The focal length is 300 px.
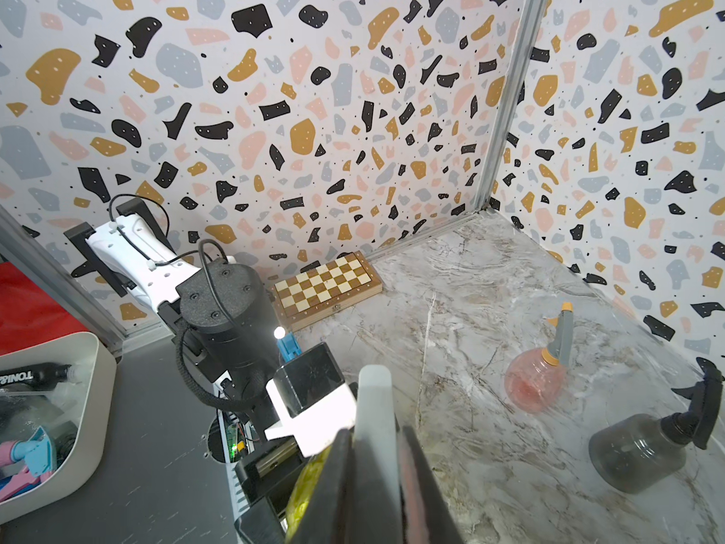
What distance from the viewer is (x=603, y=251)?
688mm

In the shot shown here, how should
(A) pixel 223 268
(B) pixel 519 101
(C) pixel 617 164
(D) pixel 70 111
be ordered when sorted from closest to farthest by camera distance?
(A) pixel 223 268 → (D) pixel 70 111 → (C) pixel 617 164 → (B) pixel 519 101

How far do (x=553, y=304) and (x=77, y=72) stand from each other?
0.928 m

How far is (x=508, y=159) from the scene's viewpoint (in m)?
0.842

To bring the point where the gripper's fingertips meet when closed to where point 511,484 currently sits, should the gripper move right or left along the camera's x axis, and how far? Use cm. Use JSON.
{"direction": "right", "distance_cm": 23.0}

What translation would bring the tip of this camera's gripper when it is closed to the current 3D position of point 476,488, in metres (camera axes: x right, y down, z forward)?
(0.173, 0.264, 0.373)

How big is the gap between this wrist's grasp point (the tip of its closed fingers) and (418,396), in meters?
0.510

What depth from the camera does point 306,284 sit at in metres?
0.719

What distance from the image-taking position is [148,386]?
1.965ft

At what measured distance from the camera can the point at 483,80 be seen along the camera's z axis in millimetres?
714

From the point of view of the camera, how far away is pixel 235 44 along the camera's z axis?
19.12 inches

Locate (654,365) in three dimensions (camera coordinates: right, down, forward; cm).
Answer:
(58.5, 17.3, 58.3)

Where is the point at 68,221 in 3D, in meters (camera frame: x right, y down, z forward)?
(-0.482, -0.078, 0.522)

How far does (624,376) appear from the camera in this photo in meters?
0.571

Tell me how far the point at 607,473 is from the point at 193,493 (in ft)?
2.104

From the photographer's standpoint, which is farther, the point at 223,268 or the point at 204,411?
the point at 204,411

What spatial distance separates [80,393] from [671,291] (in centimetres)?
113.4

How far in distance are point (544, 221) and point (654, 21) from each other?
0.413 metres

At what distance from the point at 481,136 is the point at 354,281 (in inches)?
20.16

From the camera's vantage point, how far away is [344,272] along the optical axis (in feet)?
2.427

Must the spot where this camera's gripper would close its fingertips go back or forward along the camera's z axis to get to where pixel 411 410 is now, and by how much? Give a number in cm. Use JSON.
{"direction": "forward", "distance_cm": 45.3}

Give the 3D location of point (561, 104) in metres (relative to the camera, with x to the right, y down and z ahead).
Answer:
(0.452, -0.352, 0.666)

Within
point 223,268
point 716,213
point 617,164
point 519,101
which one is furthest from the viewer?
point 519,101

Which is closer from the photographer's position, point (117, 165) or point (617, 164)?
point (117, 165)

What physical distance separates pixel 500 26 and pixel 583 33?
0.164 metres

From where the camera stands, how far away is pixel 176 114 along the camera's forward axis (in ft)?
1.659
